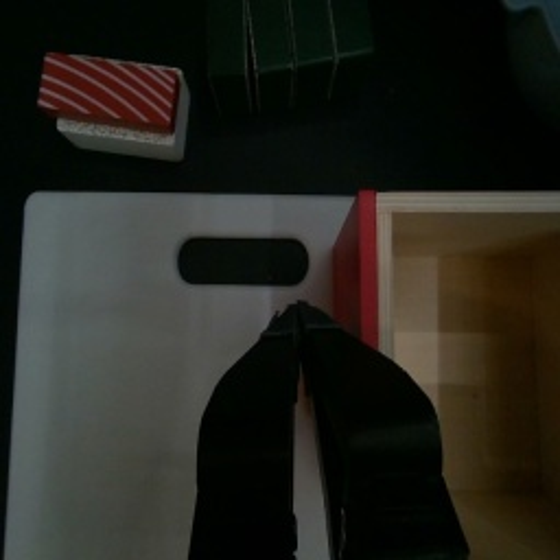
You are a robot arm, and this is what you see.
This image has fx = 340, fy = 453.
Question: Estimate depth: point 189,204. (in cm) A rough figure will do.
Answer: I'd say 21 cm.

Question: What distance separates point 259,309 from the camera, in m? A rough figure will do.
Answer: Looks like 0.21 m.

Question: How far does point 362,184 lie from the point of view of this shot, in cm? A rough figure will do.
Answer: Roughly 22 cm from the viewpoint.

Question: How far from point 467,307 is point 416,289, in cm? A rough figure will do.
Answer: They're about 3 cm apart.

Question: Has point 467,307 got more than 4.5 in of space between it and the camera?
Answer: Yes.

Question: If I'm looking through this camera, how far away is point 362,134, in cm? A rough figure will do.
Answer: The camera is 22 cm from point 362,134.

